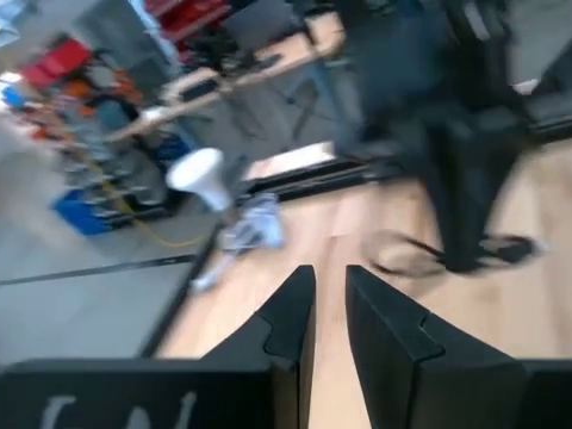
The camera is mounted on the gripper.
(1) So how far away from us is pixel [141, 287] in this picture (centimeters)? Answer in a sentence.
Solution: The camera is separated from pixel [141, 287] by 254.0 centimeters.
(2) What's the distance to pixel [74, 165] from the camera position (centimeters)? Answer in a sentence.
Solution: Relative to the camera, pixel [74, 165] sits at a depth of 314.4 centimeters.
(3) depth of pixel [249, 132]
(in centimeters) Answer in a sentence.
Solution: In camera coordinates, pixel [249, 132] has a depth of 215.1 centimeters.
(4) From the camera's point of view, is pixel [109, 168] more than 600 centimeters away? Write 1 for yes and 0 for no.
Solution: 0
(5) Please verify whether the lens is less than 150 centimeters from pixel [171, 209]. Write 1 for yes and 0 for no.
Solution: 0
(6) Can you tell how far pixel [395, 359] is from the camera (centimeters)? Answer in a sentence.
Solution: From the lens, pixel [395, 359] is about 6.5 centimeters away.
